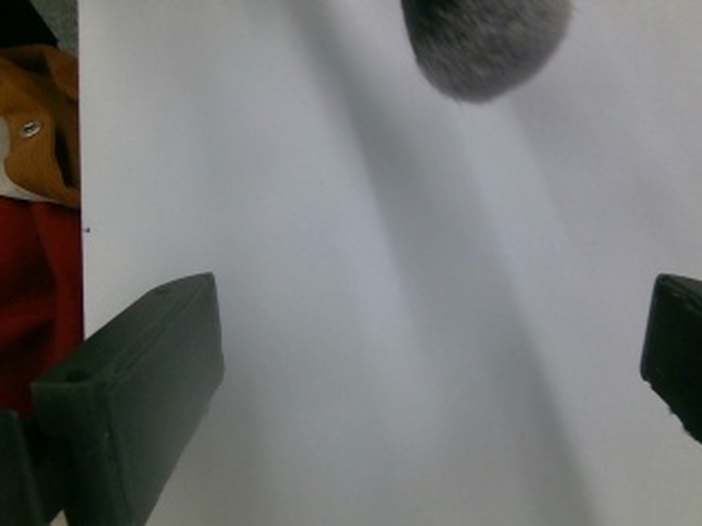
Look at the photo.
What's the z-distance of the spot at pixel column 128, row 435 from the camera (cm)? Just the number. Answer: 6.6
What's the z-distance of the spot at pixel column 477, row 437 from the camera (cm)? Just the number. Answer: 14.6
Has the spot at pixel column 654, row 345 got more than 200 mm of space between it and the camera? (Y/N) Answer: N.
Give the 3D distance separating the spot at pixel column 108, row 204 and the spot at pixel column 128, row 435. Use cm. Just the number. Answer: 14.7
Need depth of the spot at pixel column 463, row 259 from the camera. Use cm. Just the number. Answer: 16.2
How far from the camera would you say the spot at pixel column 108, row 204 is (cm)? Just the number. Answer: 19.1
